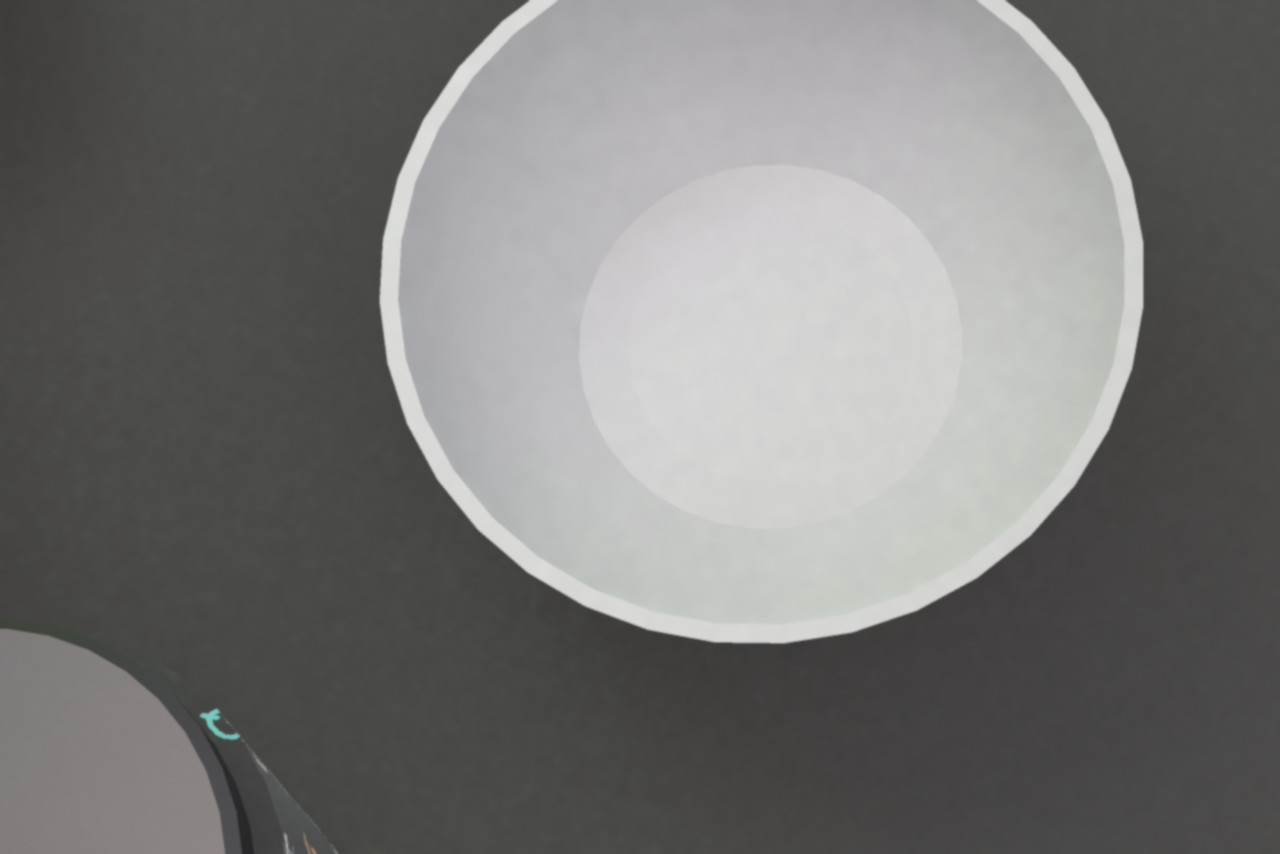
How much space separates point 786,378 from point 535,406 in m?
0.04

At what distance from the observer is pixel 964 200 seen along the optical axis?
64.8 centimetres

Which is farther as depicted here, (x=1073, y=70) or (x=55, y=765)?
(x=1073, y=70)

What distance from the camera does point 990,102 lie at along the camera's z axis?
638mm

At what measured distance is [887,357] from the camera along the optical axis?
0.65 metres

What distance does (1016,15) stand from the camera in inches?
24.53

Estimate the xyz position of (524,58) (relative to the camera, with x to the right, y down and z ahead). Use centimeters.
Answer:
(-2.0, -6.2, 63.5)

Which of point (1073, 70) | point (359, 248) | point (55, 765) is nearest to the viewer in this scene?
point (55, 765)

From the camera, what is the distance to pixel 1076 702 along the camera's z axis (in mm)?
632

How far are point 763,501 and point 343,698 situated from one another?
79mm

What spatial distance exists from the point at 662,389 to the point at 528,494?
3.7cm

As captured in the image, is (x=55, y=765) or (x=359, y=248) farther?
(x=359, y=248)

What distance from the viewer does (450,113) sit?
627 mm

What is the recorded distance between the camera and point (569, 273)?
0.65m

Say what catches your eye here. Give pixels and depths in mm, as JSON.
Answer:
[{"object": "bowl", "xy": [761, 301], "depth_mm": 653}]

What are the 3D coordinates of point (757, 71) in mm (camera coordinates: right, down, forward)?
(20, -62, 652)

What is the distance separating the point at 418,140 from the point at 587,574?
3.08 inches

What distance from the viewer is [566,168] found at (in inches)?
25.62
